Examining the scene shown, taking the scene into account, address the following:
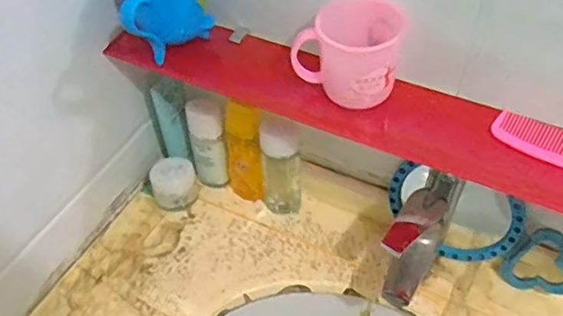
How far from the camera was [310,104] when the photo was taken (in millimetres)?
650

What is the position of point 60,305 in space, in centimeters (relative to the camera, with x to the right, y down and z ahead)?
(-27.4, 18.4, 72.7)

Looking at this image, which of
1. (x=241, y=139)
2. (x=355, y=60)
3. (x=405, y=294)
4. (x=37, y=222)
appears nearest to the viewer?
(x=355, y=60)

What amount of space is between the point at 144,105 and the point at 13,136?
20.4 cm

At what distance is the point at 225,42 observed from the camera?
2.265ft

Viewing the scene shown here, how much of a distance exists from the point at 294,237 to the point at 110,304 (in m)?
0.248

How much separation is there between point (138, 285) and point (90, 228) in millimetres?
112

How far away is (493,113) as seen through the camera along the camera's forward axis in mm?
582

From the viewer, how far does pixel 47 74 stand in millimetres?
637

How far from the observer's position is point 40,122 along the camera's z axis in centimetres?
64.9

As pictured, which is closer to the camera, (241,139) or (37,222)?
(37,222)

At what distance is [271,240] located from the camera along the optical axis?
0.782 metres

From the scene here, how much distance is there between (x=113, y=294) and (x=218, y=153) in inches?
8.98

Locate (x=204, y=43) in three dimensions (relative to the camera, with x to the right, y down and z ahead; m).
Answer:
(-0.090, -0.134, 0.686)

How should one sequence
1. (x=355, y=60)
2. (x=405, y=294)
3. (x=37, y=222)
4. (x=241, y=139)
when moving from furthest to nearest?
(x=241, y=139)
(x=37, y=222)
(x=405, y=294)
(x=355, y=60)

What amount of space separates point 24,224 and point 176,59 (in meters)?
0.257

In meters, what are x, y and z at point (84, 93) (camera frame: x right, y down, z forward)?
(-0.234, -0.077, 0.696)

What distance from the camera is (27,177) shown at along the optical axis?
658mm

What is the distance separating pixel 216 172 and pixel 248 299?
0.642ft

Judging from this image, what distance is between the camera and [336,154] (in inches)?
29.51

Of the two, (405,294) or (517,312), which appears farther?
(517,312)

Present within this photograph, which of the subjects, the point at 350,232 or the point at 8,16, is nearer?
the point at 8,16

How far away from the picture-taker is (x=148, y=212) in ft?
2.687
